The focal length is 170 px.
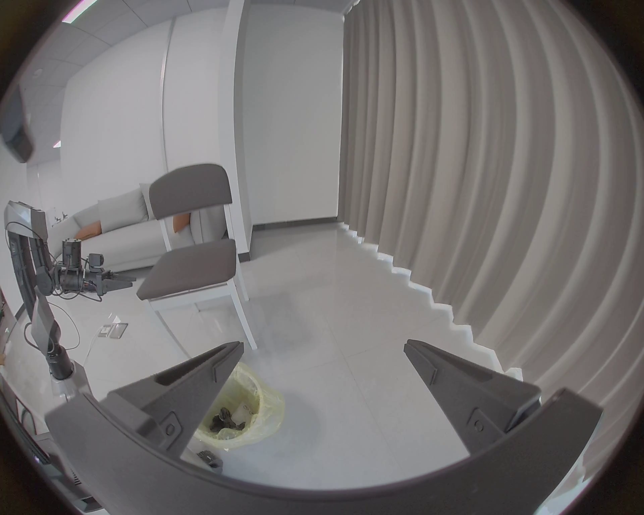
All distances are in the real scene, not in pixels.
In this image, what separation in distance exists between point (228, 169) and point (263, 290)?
94.7cm

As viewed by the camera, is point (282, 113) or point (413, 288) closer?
point (413, 288)

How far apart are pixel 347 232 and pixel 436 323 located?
65.02 inches

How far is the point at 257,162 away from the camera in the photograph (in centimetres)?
179.9

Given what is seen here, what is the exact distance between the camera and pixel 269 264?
156.6 centimetres

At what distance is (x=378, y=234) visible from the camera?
1653 mm

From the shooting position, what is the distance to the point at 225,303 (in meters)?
1.066

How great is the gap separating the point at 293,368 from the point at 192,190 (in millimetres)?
955

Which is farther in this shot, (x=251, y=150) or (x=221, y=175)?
(x=251, y=150)

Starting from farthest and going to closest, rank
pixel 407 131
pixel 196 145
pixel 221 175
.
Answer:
pixel 196 145, pixel 407 131, pixel 221 175

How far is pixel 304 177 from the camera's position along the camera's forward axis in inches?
81.41

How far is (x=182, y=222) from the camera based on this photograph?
1085 millimetres

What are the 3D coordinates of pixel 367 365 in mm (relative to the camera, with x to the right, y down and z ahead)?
(210, 498, 718)

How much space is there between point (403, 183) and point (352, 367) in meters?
1.322

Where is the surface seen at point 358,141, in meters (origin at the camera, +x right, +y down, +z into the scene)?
(0.365, -1.198, 1.568)

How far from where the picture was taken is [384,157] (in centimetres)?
134.3

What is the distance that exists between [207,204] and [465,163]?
1.375 metres

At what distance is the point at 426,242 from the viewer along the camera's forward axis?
106.8 cm

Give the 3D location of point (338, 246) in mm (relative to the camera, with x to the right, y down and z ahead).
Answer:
(185, -139, 1989)

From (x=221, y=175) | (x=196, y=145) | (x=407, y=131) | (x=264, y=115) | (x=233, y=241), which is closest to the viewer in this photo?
(x=221, y=175)

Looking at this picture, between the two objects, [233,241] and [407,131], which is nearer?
[233,241]

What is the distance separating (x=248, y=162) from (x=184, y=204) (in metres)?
1.399

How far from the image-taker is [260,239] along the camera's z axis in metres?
2.136
